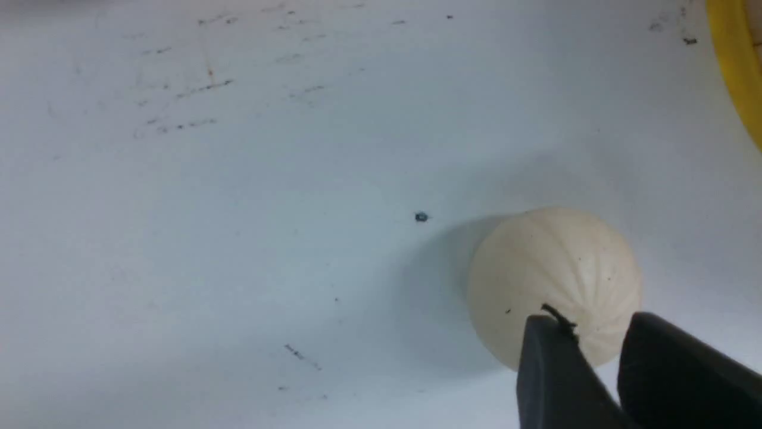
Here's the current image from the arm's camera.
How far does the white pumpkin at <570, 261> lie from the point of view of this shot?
roughly 14.7 cm
